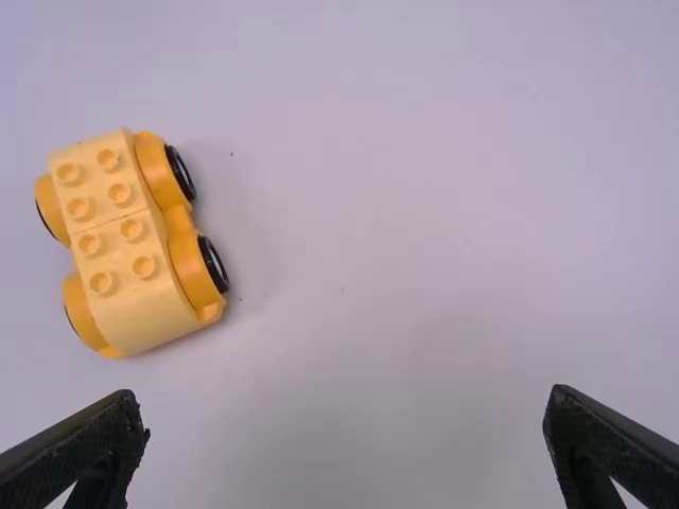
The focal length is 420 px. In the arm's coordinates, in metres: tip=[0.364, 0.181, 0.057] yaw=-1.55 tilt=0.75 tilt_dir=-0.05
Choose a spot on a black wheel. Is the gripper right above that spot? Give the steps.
Black wheel: at (180, 172)
Spot straight below the gripper: (331, 399)
Error right in the picture ~ -0.067 m
Error up in the picture ~ 0.096 m
Picture right, in the arm's axes = (cos(yaw), sin(yaw)) = (cos(-1.55), sin(-1.55)) = (0.021, -1.000)
Picture up, in the arm's axes = (-sin(yaw), cos(yaw)) = (1.000, 0.021)
Move = error right * picture right + error up * picture up = -0.067 * (0.021, -1.000) + 0.096 * (1.000, 0.021) = (0.095, 0.069) m
Target = tip + move = (0.364, 0.181) + (0.095, 0.069) = (0.459, 0.250) m
Length of the move = sqrt(0.095**2 + 0.069**2) = 0.117 m
Lined up (within 0.02 m)? 0.117 >= 0.02, so no
